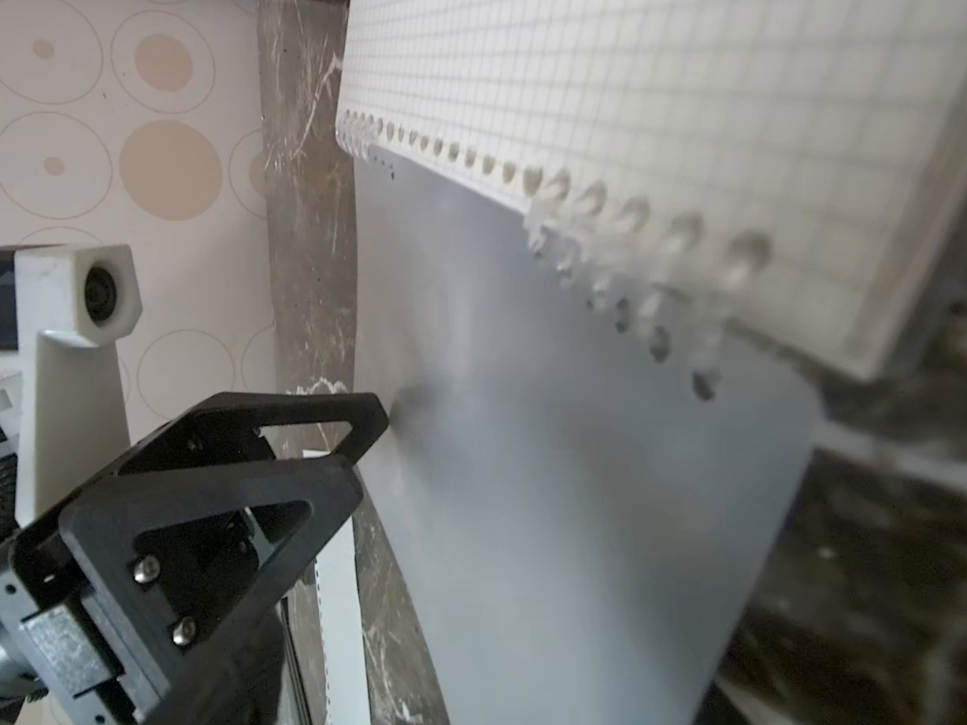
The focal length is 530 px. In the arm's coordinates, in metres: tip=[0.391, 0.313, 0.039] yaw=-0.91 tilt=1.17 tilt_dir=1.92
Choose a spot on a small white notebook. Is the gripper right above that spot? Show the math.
Small white notebook: pixel (693, 50)
Spot straight below the gripper: (584, 575)
Gap right in the image ≈ 0.023 m
Gap up in the image ≈ 0.086 m
Image right, in the arm's axes = (cos(yaw), sin(yaw)) = (cos(-0.91), sin(-0.91)) = (0.614, -0.790)
Image up, in the arm's axes = (-sin(yaw), cos(yaw)) = (0.790, 0.614)
Move = gap right * image right + gap up * image up = 0.023 * (0.614, -0.790) + 0.086 * (0.790, 0.614) = (0.082, 0.035) m
New position = tip + move = (0.391, 0.313) + (0.082, 0.035) = (0.473, 0.348) m
Distance to move = sqrt(0.082^2 + 0.035^2) = 0.089 m
Lined up (within 0.02 m)? 0.089 >= 0.02, so no
